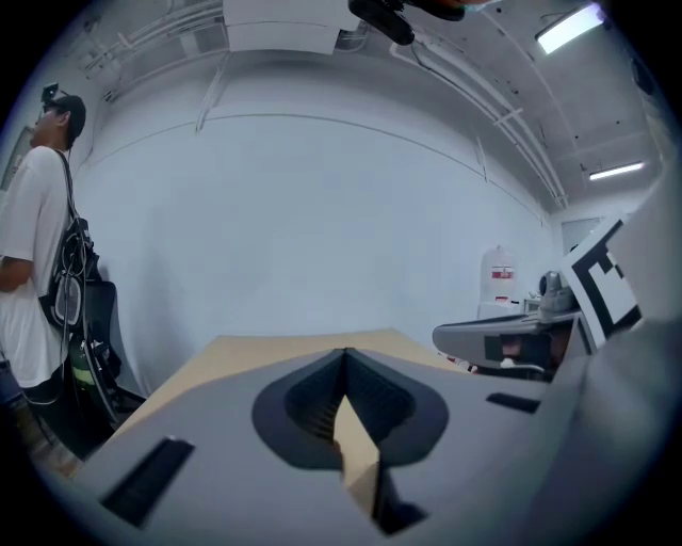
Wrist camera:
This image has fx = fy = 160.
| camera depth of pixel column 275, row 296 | 0.74 m |
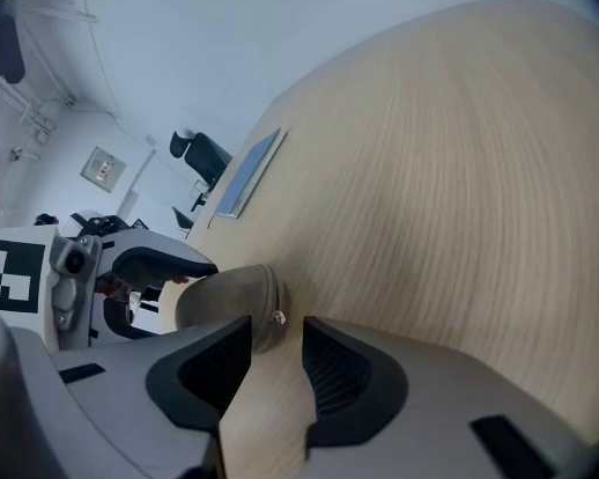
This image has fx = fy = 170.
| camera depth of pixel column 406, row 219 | 0.11 m |
